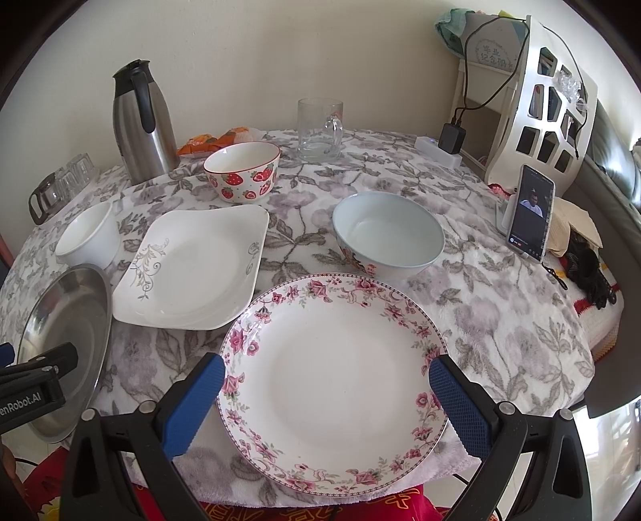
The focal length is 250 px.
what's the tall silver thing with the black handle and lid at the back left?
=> It's a metal thermal jug.
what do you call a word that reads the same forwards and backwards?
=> It's called a palindrome.
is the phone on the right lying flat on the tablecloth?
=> No, it's propped upright on a stand.
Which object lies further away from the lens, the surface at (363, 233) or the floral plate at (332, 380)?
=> the surface at (363, 233)
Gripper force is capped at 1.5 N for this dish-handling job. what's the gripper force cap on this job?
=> The gripper force is capped at 1.5 N.
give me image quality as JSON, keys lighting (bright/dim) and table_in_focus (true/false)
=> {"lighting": "bright", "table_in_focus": true}
